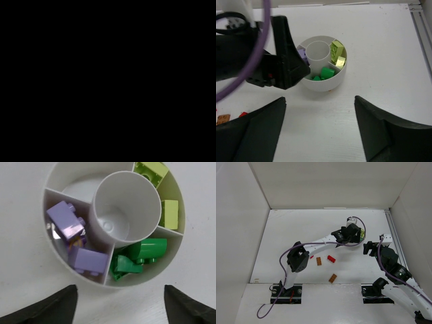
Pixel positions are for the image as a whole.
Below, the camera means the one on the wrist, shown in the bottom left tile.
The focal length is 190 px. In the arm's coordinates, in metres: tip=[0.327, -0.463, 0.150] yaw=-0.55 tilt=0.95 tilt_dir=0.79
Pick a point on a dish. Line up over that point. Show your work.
Dish: pixel (73, 174)
Spot straight below the gripper: (110, 286)
Offset right in the image ≈ -0.034 m
Offset up in the image ≈ 0.128 m
Image right, in the arm's axes = (cos(yaw), sin(yaw)) = (cos(-0.55), sin(-0.55)) = (0.853, -0.523)
Image up, in the arm's axes = (-sin(yaw), cos(yaw)) = (0.523, 0.853)
Move = offset right * image right + offset up * image up = -0.034 * (0.853, -0.523) + 0.128 * (0.523, 0.853) = (0.038, 0.127) m
New position = tip + move = (0.327, -0.463) + (0.038, 0.127) = (0.365, -0.336) m
Length of the move = sqrt(0.038^2 + 0.127^2) = 0.133 m
Lined up before moving (within 0.02 m)? 0.133 >= 0.02, so no
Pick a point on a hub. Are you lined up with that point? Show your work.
Hub: pixel (125, 204)
Spot straight below the gripper: (110, 286)
Offset right in the image ≈ 0.024 m
Offset up in the image ≈ 0.091 m
Image right, in the arm's axes = (cos(yaw), sin(yaw)) = (cos(-0.55), sin(-0.55)) = (0.853, -0.523)
Image up, in the arm's axes = (-sin(yaw), cos(yaw)) = (0.523, 0.853)
Move = offset right * image right + offset up * image up = 0.024 * (0.853, -0.523) + 0.091 * (0.523, 0.853) = (0.068, 0.065) m
New position = tip + move = (0.327, -0.463) + (0.068, 0.065) = (0.395, -0.398) m
Length of the move = sqrt(0.068^2 + 0.065^2) = 0.094 m
Lined up (within 0.02 m)? 0.094 >= 0.02, so no
